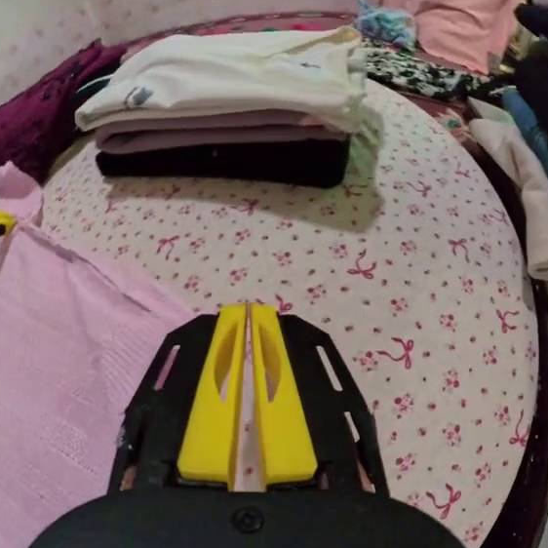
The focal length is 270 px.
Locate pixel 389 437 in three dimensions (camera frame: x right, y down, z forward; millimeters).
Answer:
(95, 125, 182)

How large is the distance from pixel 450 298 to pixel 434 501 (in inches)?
7.19

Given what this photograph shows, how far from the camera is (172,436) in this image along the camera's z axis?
5.9 cm

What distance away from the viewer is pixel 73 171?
432 millimetres

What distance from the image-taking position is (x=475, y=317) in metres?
0.227

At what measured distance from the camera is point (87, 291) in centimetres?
27.5

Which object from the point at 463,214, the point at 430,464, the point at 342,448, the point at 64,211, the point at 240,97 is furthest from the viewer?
the point at 64,211

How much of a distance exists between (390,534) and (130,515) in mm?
53

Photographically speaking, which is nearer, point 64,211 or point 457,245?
point 457,245

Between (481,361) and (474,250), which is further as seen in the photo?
(474,250)

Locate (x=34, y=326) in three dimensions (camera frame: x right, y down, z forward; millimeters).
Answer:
(-301, 57, 256)

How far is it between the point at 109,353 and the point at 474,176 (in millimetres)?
517

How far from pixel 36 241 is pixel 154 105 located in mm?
291

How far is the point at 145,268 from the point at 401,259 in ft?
0.893

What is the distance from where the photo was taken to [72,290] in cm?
27.8

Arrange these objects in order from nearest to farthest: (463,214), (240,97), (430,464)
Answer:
1. (430,464)
2. (240,97)
3. (463,214)

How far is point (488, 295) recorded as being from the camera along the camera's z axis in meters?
0.237

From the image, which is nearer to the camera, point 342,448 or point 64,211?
point 342,448

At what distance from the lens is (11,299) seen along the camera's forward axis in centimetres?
28.4

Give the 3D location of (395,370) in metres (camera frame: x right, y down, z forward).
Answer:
(0.104, 0.077, 0.210)

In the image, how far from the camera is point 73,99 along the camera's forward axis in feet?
1.375

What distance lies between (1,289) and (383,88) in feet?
2.616

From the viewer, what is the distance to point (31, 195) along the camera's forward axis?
406 millimetres
